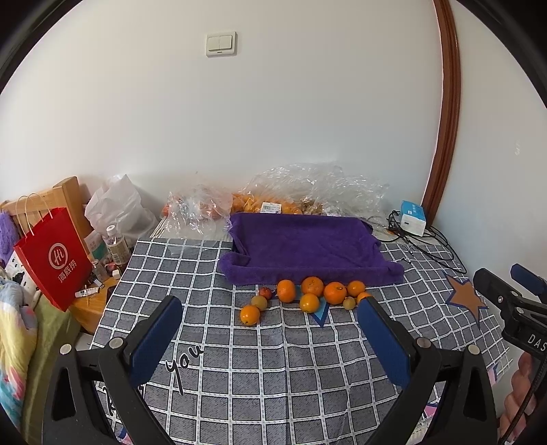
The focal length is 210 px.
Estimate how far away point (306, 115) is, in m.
0.540
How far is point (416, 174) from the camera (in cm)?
62.5
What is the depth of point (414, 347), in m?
0.059
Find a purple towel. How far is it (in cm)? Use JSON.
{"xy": [278, 248], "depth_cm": 47.6}
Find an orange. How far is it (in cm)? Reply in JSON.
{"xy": [335, 292], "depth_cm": 34.3}
